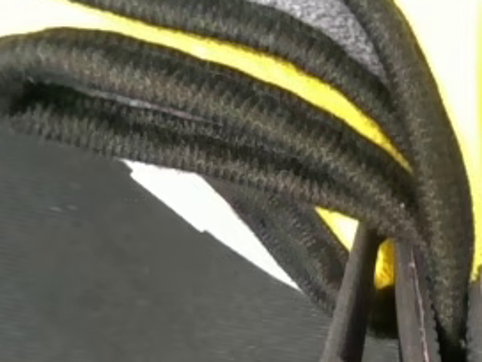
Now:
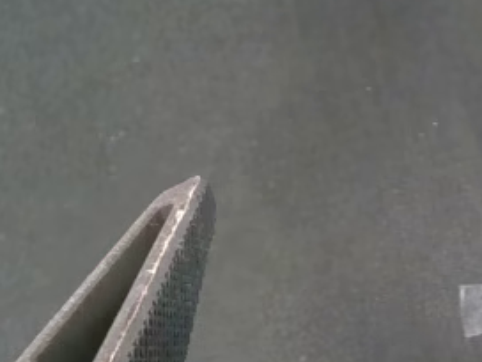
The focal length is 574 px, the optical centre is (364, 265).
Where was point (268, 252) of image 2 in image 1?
out of view
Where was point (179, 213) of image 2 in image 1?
moved
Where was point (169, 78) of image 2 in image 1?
out of view
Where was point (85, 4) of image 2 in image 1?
out of view
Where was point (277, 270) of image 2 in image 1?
out of view
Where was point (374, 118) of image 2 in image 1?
out of view
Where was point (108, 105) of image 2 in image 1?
out of view
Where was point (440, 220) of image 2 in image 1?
out of view
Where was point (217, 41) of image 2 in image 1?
out of view
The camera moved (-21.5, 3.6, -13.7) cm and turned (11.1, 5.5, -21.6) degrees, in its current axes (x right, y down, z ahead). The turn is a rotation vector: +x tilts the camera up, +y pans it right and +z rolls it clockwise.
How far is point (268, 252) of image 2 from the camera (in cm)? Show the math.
Match in image 1: out of view, so can't triangulate
Depth: about 29.6 cm
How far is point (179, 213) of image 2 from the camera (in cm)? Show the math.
Match in image 1: it moved, so can't triangulate
Depth: about 11.4 cm
